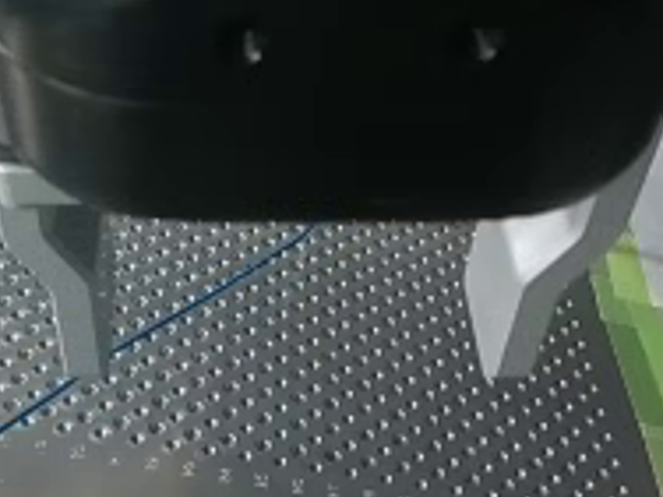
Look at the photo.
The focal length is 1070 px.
distance from camera to point (633, 470)? Roughly is fine. Answer in a sentence. Answer: Point (633, 470) sits about 65 cm away.
Tell me if point (287, 248) is beyond 40 cm from the camera. Answer: yes
Give me the depth of point (608, 273). Roughly is fine. Tell me briefly. Answer: Estimated at 80 cm.
i need the depth for point (386, 382)
Roughly is fine. Answer in a sentence. Answer: It's 65 cm away.
please estimate depth for point (255, 442)
Roughly is fine. Tell me briefly. Answer: 59 cm, roughly.
Point (566, 470) — depth? Roughly is fine. Answer in a sentence. Answer: It's about 63 cm away.
